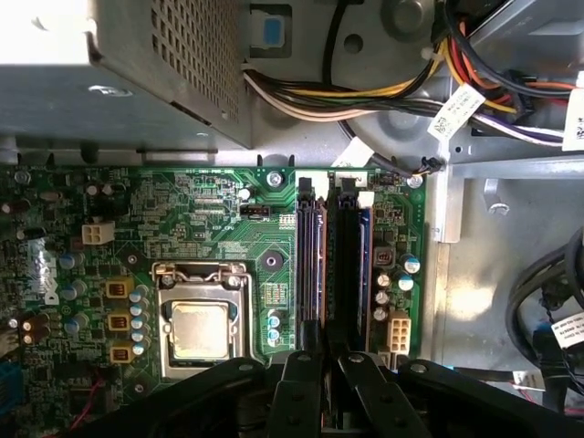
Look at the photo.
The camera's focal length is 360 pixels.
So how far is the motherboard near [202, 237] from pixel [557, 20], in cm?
Approximately 17.0 centimetres.
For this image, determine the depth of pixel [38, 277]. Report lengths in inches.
Approximately 7.7 inches.
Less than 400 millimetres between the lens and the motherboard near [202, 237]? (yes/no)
Yes.
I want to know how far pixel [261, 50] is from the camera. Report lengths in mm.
Approximately 186 millimetres.
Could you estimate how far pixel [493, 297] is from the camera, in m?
Approximately 0.211 metres.
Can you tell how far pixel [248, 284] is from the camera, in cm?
Approximately 19.2 centimetres.
